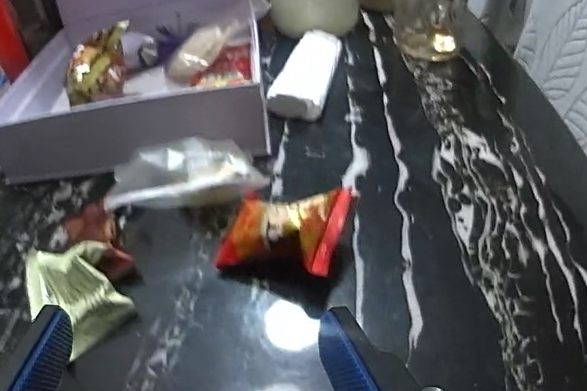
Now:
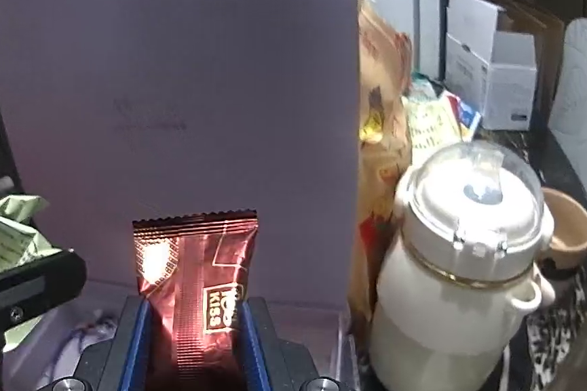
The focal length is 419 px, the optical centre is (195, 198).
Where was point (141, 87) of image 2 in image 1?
out of view
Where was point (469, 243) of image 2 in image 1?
out of view
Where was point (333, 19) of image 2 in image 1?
out of view
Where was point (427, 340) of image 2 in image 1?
out of view
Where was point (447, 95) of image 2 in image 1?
out of view
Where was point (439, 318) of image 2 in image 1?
out of view
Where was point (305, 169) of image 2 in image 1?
out of view
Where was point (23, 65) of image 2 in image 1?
out of view
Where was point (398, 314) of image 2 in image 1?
out of view
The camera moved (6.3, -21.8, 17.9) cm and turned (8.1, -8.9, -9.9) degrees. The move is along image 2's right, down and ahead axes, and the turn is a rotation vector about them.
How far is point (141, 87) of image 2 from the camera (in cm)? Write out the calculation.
Same point in image 1: out of view, so can't triangulate
Depth by eye ≈ 21.4 cm
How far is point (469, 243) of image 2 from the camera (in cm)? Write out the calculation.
Same point in image 1: out of view, so can't triangulate
Depth by eye ≈ 15.6 cm
